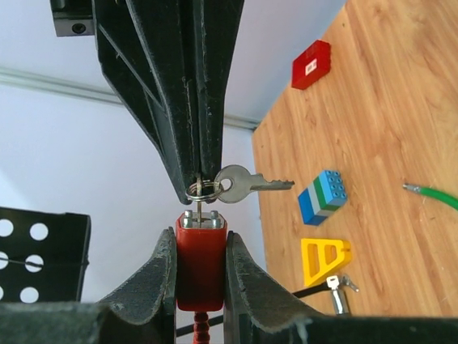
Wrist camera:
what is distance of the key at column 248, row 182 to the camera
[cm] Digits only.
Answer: 13.0
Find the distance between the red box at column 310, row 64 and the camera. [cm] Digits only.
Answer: 74.4
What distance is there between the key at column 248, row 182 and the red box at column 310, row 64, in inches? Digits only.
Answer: 27.7
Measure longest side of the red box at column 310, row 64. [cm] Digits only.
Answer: 11.0
